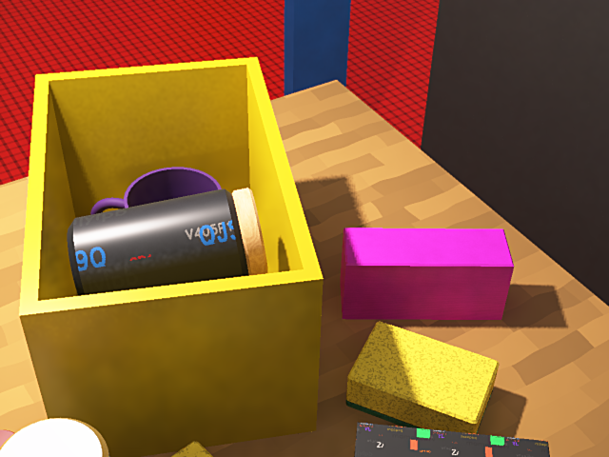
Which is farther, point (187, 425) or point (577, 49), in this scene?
point (577, 49)

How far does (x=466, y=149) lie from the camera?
120.9cm

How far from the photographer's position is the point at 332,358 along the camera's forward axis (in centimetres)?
76.9

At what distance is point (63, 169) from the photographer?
2.704ft

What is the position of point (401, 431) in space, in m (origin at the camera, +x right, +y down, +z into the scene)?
(0.068, 0.142, 0.620)

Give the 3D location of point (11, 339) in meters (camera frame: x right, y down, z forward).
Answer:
(-0.258, 0.098, 0.779)

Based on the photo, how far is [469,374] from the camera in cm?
71.0

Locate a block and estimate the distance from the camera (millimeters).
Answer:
[424, 273], 766 millimeters

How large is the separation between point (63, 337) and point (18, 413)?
6.57 inches

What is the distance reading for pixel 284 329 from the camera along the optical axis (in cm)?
62.6

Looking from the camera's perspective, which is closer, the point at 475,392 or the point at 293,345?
the point at 293,345

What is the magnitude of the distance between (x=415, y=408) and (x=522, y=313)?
177mm

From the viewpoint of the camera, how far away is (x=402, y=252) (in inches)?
30.32

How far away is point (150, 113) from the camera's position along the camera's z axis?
827mm

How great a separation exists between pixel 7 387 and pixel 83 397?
0.461 feet

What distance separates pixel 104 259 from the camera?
0.64 meters

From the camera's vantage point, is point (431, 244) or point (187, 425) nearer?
point (187, 425)

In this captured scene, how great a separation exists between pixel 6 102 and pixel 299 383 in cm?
224.5
